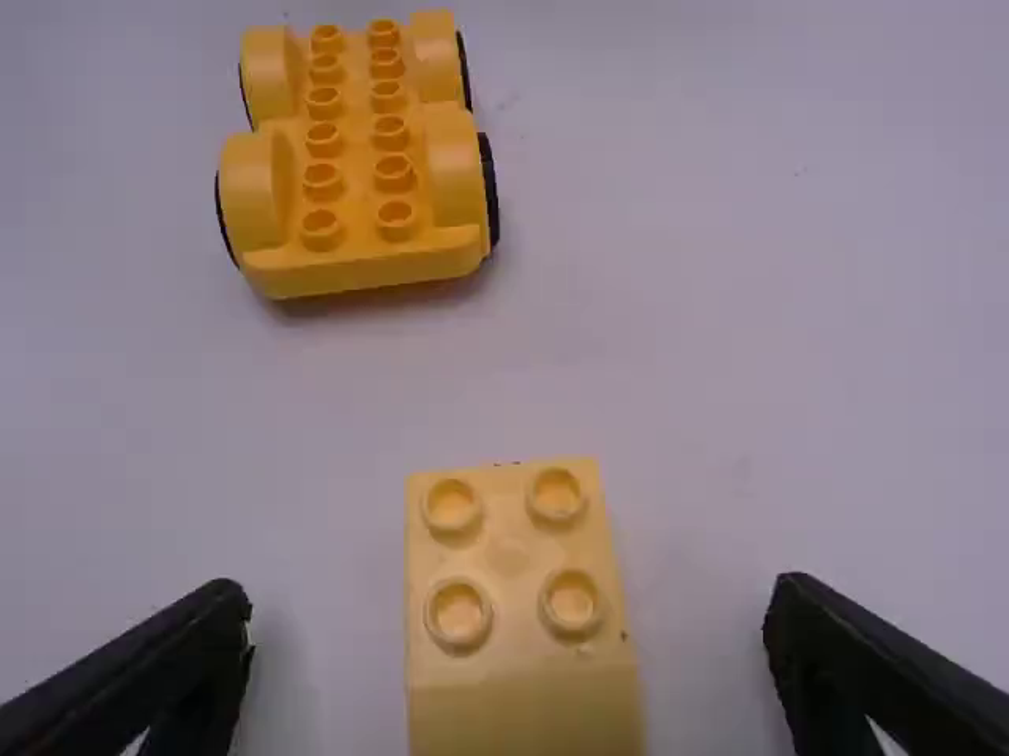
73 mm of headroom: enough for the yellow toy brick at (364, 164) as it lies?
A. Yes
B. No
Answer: A
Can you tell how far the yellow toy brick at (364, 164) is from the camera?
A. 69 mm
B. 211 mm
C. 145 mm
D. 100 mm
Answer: C
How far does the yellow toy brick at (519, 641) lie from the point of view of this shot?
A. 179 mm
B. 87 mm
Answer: B
